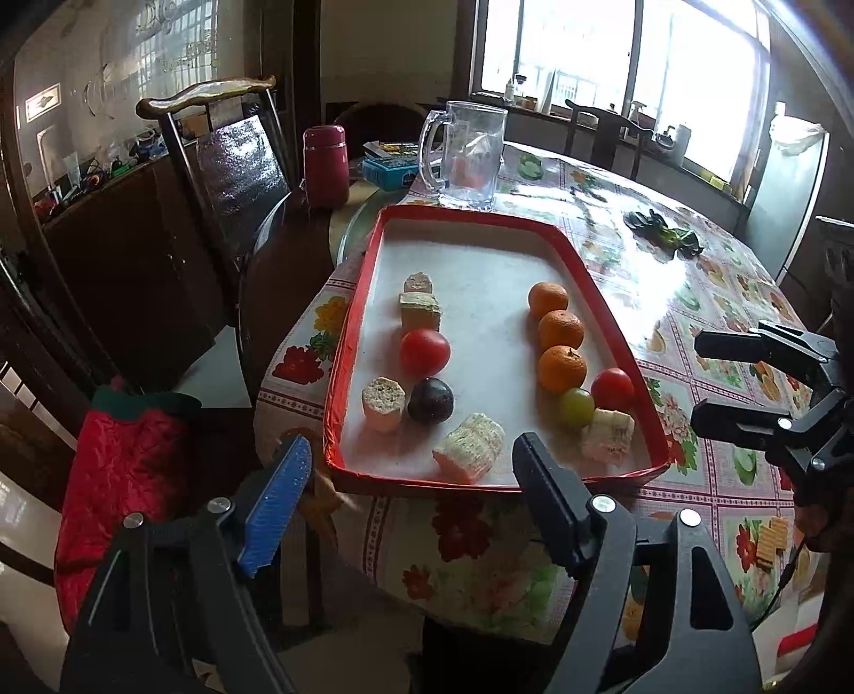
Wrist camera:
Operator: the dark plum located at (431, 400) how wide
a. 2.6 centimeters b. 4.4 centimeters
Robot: a. 2.6 centimeters
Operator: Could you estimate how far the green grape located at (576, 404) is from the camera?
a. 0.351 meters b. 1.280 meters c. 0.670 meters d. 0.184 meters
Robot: d. 0.184 meters
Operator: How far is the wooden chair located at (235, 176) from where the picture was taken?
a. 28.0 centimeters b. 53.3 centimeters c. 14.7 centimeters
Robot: b. 53.3 centimeters
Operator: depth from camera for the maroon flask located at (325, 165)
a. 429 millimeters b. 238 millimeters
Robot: a. 429 millimeters
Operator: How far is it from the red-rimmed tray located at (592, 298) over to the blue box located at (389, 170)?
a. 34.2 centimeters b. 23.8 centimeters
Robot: a. 34.2 centimeters
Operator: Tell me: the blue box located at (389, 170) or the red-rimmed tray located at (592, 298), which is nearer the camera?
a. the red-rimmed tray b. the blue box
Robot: a. the red-rimmed tray
